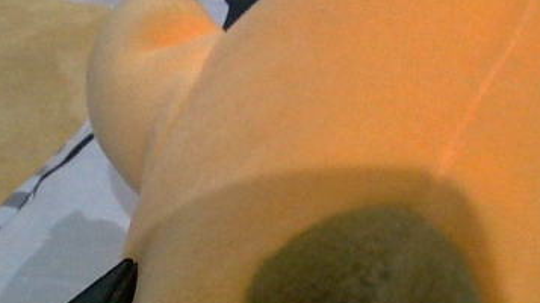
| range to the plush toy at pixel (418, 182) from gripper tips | 3.3 centimeters |
